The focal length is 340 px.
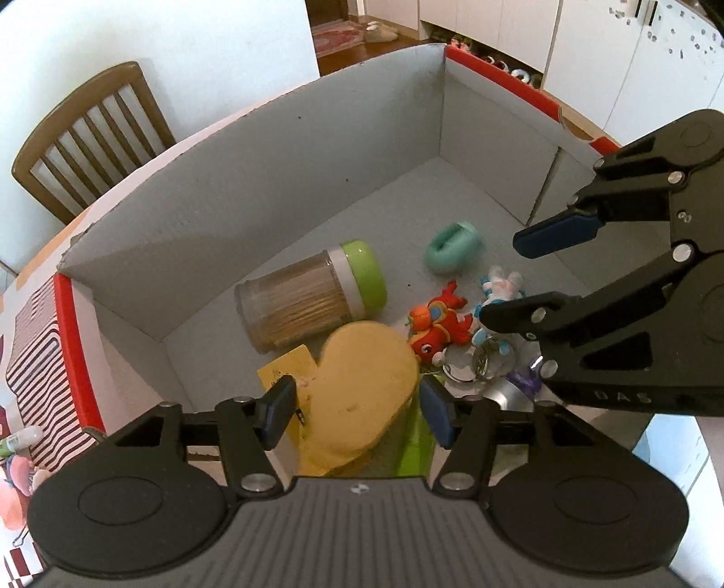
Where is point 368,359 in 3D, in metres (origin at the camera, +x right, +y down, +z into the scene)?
(0.005, 0.026, 0.151)

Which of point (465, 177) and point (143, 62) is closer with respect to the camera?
point (465, 177)

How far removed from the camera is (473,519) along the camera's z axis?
48 millimetres

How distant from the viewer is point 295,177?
0.654 ft

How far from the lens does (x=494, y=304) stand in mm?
150

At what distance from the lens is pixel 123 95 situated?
24.44 inches

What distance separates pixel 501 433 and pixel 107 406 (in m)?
0.15

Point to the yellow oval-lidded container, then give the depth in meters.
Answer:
(362, 389), 0.138 meters

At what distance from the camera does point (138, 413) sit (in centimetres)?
12.9

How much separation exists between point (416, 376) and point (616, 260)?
0.15 m

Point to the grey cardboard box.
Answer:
(316,148)

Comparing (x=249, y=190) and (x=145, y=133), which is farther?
(x=145, y=133)

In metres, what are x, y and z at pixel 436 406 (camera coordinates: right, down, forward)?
(0.027, 0.037, 0.112)

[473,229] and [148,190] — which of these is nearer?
[148,190]

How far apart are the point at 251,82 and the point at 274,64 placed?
9.5cm

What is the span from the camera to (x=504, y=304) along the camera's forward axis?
0.463 feet

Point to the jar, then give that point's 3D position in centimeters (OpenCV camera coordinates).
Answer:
[311, 293], at (-2.4, -0.4, 17.8)

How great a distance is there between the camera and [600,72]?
3.245ft

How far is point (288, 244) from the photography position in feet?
0.78

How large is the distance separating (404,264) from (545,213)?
4.20 inches
